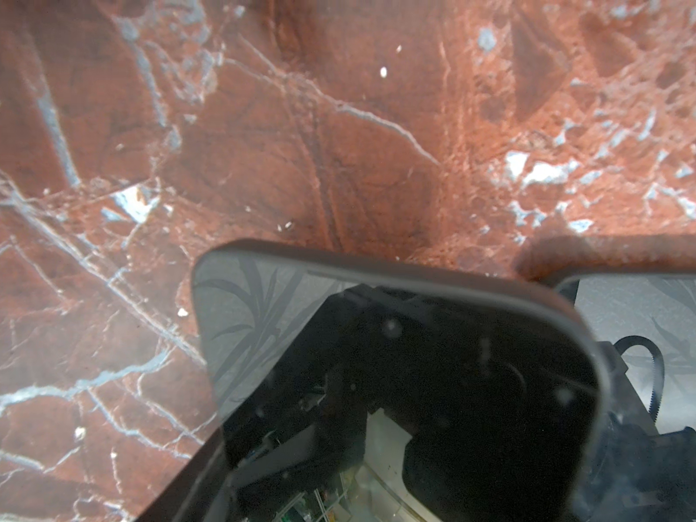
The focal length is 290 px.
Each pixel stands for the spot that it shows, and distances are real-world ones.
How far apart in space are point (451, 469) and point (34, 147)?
0.14 m

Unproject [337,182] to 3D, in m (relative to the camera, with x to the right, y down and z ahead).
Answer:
(-0.003, -0.021, 0.083)

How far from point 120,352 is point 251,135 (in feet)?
0.25

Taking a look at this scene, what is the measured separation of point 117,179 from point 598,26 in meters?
0.13

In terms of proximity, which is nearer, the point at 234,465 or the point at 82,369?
the point at 234,465

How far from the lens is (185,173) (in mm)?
85

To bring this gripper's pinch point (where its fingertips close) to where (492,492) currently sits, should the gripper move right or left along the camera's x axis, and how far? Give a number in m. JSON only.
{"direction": "right", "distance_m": 0.028}

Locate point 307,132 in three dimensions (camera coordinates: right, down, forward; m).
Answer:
(-0.011, -0.033, 0.081)

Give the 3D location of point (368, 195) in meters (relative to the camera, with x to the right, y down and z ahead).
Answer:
(0.006, -0.017, 0.083)

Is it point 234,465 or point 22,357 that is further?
point 22,357

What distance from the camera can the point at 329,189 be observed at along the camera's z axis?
83 mm

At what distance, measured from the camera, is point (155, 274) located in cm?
9.2

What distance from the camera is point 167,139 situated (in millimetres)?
84

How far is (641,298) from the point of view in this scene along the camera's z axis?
0.08m

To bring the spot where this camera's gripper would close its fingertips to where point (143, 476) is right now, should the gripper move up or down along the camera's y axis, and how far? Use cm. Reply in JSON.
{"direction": "down", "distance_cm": 2.1}

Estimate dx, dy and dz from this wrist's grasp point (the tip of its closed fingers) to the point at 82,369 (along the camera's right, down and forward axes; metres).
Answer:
(-0.090, -0.018, 0.006)

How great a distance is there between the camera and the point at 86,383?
0.332ft

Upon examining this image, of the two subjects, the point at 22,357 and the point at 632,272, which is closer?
the point at 632,272

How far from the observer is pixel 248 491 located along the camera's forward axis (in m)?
0.07

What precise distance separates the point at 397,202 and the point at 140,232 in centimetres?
7.6

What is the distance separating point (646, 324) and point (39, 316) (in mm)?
183

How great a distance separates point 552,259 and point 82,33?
0.461 ft

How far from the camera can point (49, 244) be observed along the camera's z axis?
0.09 meters

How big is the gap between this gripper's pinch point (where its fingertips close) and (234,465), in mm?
38

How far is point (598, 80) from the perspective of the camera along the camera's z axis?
7.3 centimetres
